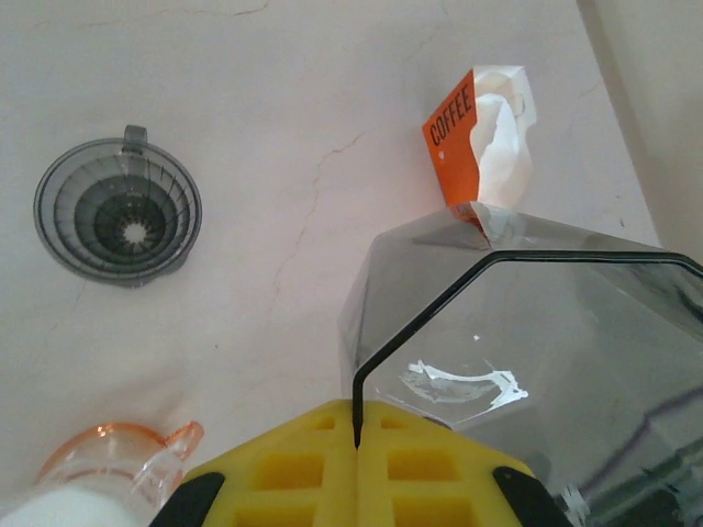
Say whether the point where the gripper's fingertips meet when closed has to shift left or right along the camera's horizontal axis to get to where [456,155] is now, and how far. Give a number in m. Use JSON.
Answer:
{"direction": "right", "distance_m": 0.106}

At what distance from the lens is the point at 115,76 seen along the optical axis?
39.0 centimetres

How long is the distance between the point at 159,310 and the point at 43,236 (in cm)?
11.6

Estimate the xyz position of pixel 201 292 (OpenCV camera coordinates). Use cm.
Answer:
(-13.6, 2.7, 39.0)

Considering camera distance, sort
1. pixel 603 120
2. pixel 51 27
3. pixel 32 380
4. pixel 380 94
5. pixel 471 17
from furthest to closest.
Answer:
pixel 603 120, pixel 471 17, pixel 380 94, pixel 51 27, pixel 32 380

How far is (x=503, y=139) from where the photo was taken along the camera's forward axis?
1.345ft

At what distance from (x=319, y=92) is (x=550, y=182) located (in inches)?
12.64

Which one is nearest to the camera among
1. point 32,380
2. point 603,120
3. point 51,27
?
point 32,380

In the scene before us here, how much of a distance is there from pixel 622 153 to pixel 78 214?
677 millimetres

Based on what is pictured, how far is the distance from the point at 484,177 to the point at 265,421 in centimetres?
31.1

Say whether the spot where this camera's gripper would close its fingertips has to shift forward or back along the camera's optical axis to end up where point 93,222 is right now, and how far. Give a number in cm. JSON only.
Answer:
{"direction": "forward", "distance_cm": 24.0}

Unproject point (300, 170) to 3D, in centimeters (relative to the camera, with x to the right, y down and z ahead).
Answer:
(-5.3, -9.4, 44.1)

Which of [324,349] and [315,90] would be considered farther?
[315,90]

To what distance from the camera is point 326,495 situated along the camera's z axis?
2.29 inches

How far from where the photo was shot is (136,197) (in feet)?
1.16

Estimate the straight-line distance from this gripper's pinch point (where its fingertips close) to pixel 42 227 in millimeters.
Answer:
288

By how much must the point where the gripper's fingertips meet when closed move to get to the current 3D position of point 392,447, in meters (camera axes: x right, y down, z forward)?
(0.005, -0.004, -0.023)

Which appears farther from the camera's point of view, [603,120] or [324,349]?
[603,120]

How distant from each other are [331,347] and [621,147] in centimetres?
51.9

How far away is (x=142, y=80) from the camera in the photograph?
0.40 m

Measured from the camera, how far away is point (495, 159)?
1.364 ft

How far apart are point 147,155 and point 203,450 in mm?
250

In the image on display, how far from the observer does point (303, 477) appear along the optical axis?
0.07 metres

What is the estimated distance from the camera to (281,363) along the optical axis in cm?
40.6

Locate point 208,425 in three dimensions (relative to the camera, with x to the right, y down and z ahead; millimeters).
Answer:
(-126, 142, 376)

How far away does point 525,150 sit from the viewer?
0.43 meters

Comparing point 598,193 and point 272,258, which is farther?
point 598,193
